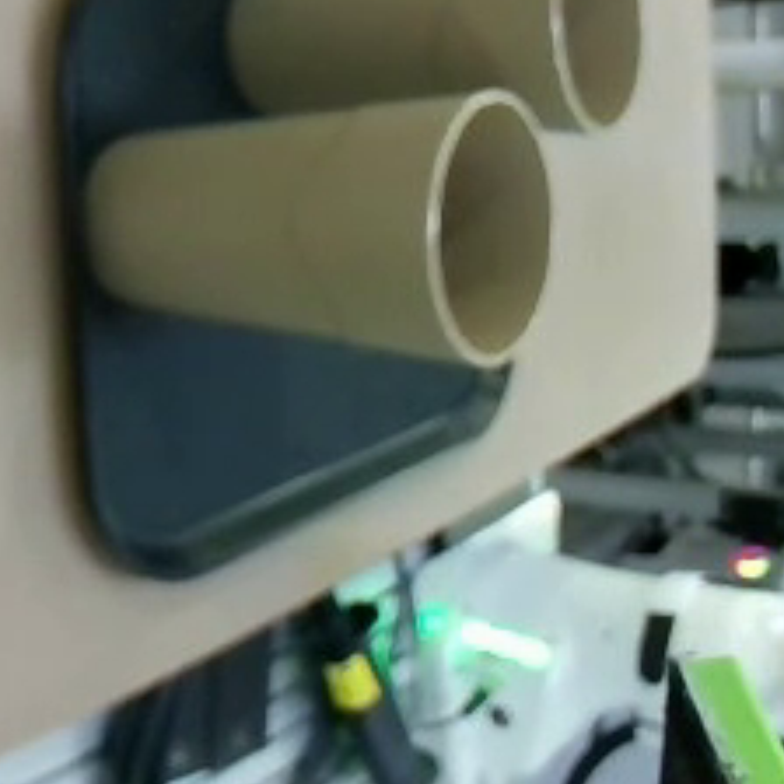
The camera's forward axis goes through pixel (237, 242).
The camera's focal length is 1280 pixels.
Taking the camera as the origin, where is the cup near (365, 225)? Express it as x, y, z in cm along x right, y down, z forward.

(3.5, -0.4, 37.9)

